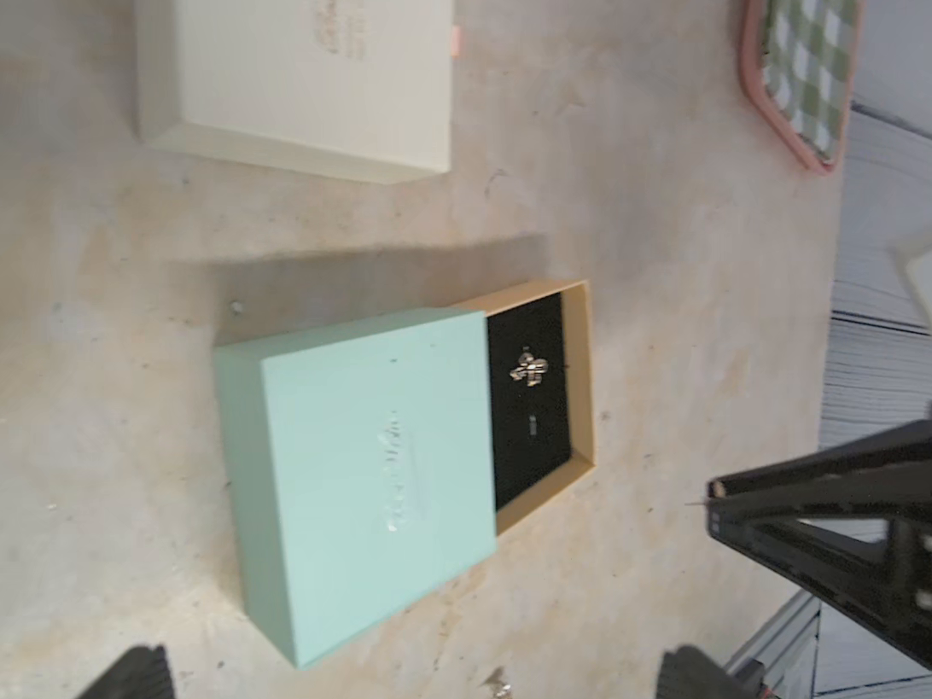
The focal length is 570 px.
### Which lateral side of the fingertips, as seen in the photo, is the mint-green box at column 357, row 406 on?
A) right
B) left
B

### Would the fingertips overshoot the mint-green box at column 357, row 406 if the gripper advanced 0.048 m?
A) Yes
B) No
B

